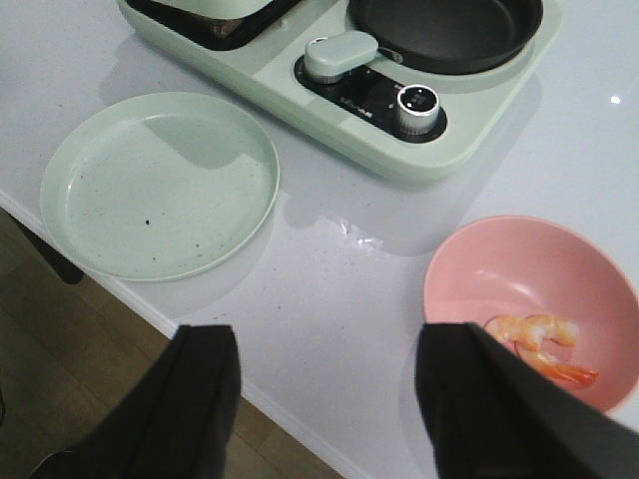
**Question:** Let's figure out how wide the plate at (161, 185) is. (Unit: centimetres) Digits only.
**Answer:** 18.2

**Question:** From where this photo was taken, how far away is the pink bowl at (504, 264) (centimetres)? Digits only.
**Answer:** 35.1

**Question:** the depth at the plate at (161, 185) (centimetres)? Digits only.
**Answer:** 40.7

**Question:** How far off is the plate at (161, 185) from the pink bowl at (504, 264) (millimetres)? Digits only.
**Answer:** 275

